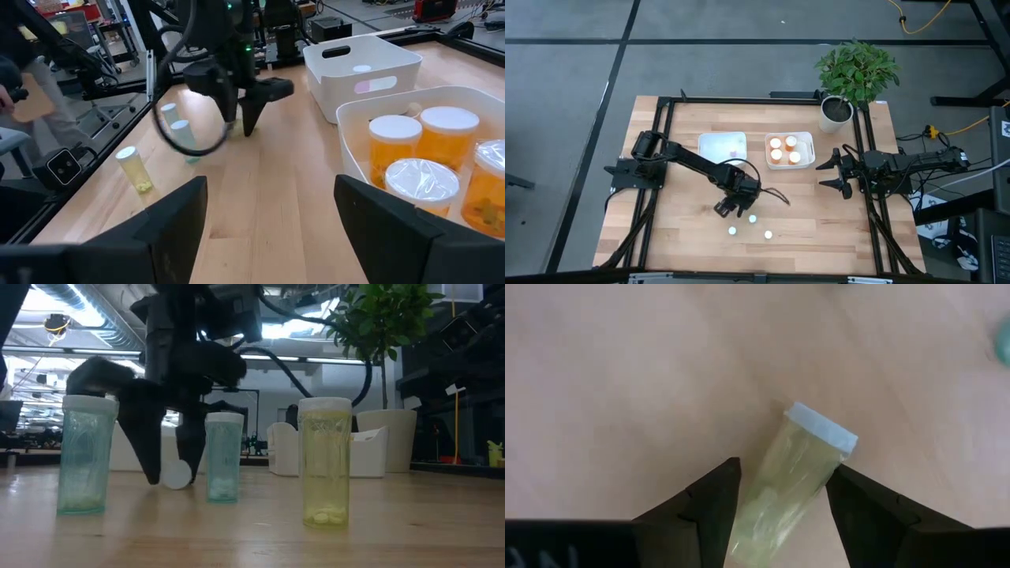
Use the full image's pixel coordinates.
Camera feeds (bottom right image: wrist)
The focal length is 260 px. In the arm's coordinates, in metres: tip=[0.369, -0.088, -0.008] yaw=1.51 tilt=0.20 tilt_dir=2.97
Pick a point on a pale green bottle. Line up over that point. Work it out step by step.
Pale green bottle: pixel (801, 473)
Spot straight below the gripper: (783, 472)
Error right in the image ≈ 0.006 m
Error up in the image ≈ 0.002 m
Image right, in the arm's axes = (cos(yaw), sin(yaw)) = (cos(1.51), sin(1.51)) = (0.061, 0.998)
Image up, in the arm's axes = (-sin(yaw), cos(yaw)) = (-0.998, 0.061)
Move = error right * image right + error up * image up = 0.006 * (0.061, 0.998) + 0.002 * (-0.998, 0.061) = (-0.002, 0.006) m
Goal = tip + move = (0.369, -0.088) + (-0.002, 0.006) = (0.367, -0.082) m
Distance to move = sqrt((-0.002)^2 + 0.006^2) = 0.006 m
Lined up already (within 0.02 m)? 0.006 < 0.02, so yes
